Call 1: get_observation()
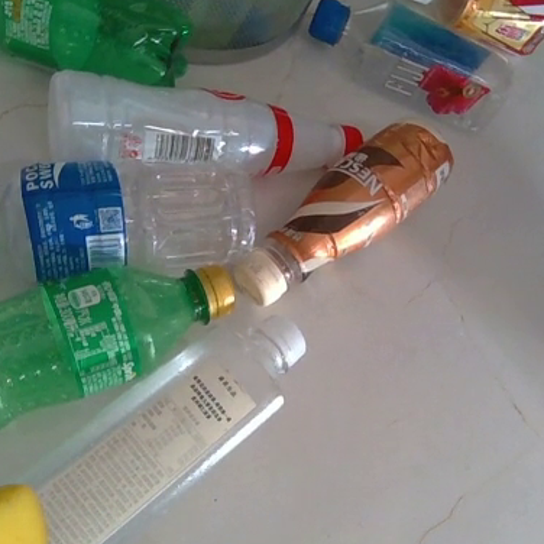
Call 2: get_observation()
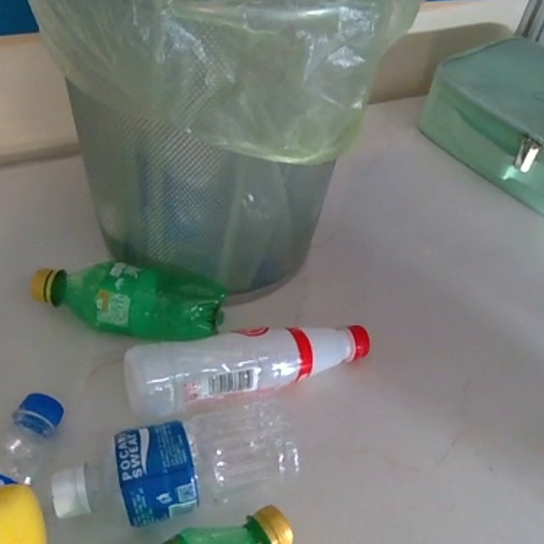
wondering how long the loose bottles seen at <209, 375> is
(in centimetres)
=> 20.7 centimeters.
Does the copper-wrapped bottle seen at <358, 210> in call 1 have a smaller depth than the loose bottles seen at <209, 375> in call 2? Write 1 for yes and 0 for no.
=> 1
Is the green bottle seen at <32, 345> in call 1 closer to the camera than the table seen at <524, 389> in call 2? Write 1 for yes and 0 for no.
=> 1
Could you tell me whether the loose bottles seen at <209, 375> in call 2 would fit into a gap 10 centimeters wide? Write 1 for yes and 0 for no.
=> 1
